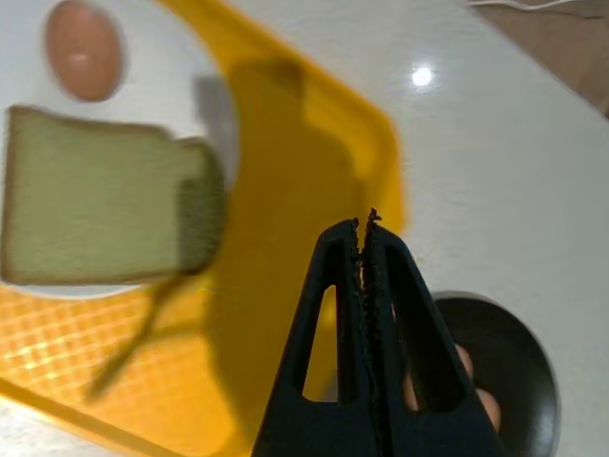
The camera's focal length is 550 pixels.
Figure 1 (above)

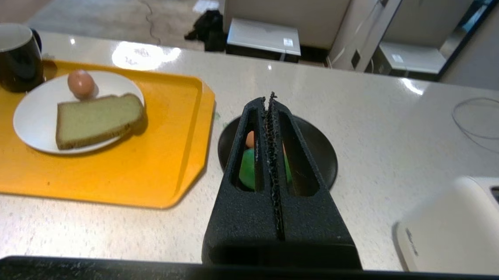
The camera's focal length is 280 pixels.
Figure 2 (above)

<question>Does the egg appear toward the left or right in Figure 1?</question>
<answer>left</answer>
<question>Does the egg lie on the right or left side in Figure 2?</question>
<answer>left</answer>
